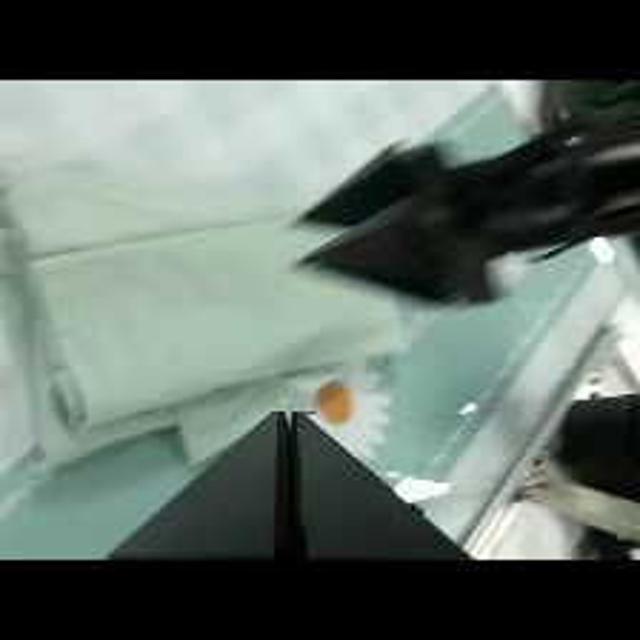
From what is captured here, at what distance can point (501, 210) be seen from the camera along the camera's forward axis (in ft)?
1.11

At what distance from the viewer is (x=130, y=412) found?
1.605 ft

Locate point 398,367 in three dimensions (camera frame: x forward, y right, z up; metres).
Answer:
(0.635, 0.093, -0.033)

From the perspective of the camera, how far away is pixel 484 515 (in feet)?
2.12

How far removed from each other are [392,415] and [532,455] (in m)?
0.18

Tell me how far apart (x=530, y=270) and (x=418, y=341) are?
206mm

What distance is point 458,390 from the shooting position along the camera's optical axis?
2.200 feet

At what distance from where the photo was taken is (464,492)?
0.64 metres

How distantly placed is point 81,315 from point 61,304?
0.02 meters

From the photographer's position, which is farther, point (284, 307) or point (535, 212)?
point (284, 307)

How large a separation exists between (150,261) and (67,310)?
7.5 cm

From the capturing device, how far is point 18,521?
17.13 inches

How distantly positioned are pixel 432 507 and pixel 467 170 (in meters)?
0.36

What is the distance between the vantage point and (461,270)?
355 mm

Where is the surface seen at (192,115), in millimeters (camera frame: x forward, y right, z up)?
(577, -89, 181)

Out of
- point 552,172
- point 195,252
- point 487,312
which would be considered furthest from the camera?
point 487,312

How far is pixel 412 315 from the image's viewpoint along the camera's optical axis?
0.66m

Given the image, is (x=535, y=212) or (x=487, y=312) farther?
(x=487, y=312)

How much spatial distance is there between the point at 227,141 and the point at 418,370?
0.892 feet

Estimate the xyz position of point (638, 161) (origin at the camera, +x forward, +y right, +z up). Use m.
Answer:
(0.312, 0.155, 0.077)

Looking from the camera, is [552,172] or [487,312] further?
[487,312]

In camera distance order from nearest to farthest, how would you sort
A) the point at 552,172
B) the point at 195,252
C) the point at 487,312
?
the point at 552,172
the point at 195,252
the point at 487,312

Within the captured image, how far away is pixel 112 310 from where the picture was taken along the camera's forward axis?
49.9cm
